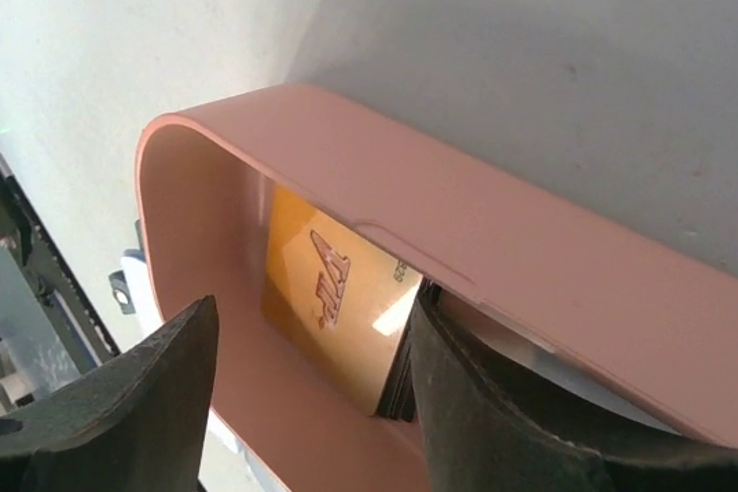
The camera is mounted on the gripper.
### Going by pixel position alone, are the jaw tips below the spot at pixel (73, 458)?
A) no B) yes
A

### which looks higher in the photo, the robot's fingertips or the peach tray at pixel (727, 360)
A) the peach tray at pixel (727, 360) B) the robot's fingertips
B

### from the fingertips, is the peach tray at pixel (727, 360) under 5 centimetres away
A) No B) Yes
A

